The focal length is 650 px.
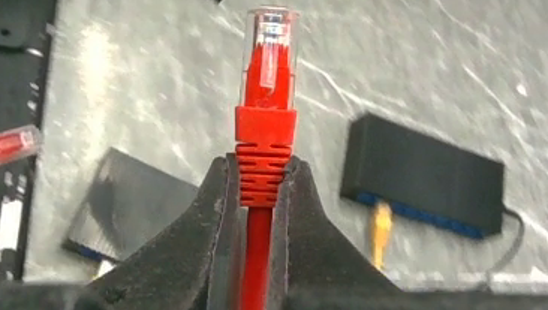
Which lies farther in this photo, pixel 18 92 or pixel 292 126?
pixel 18 92

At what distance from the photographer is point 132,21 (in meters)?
0.49

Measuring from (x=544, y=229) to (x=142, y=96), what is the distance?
37.6 centimetres

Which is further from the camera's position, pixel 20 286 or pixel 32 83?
pixel 32 83

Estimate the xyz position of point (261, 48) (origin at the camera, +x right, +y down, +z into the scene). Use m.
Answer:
(-0.003, -0.023, 0.141)

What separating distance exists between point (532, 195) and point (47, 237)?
0.42 m

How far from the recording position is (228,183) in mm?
125

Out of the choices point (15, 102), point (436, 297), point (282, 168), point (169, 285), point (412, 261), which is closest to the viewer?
point (436, 297)

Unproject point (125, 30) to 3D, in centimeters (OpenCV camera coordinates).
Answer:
(-11.2, -9.4, 48.5)

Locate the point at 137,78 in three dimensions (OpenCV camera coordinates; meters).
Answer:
(-0.101, -0.057, 0.479)

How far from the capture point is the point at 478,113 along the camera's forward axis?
59.7 centimetres

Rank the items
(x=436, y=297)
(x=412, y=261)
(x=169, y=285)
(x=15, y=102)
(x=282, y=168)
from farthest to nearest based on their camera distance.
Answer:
(x=412, y=261)
(x=15, y=102)
(x=282, y=168)
(x=169, y=285)
(x=436, y=297)

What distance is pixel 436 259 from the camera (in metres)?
0.54

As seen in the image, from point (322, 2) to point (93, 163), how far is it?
24.5 centimetres

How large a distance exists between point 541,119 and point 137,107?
0.39 meters

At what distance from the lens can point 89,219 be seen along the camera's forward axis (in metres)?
0.42

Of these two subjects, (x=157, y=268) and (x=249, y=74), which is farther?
(x=249, y=74)

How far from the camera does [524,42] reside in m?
0.65

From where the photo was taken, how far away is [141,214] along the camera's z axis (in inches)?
16.85

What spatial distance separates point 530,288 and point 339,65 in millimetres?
253

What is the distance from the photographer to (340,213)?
514 mm

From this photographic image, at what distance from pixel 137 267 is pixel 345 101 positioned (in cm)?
46.8

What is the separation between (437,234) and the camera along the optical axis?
544 millimetres
